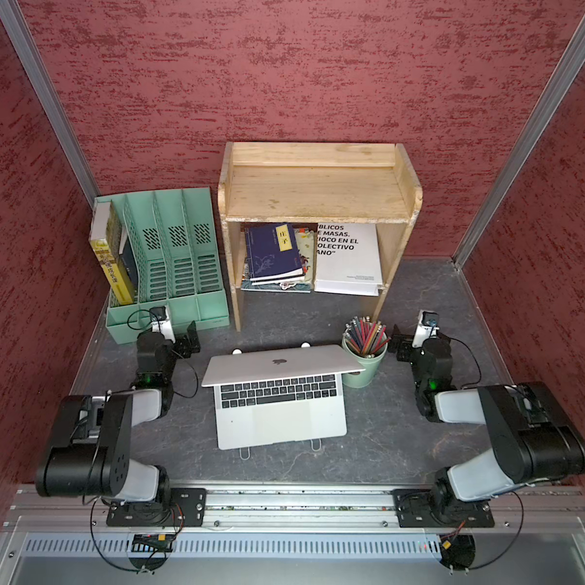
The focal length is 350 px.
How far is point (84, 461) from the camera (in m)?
0.440
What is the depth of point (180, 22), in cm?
73.6
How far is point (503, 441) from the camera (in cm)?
47.9
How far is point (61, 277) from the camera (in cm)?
92.5
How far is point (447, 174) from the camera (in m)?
1.021
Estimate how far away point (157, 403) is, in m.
0.666
